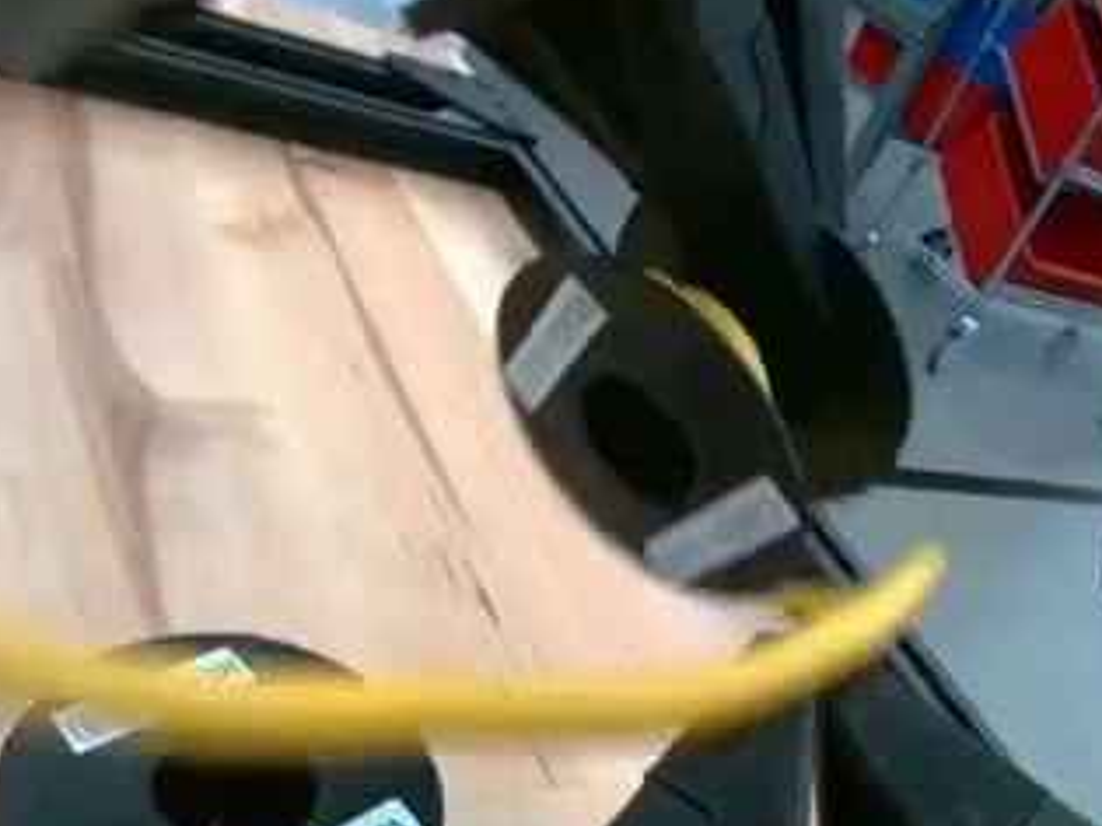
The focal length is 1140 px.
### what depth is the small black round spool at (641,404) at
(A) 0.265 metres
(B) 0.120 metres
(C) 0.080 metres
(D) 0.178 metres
(D)

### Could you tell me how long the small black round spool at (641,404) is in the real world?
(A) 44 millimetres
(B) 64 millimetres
(B)

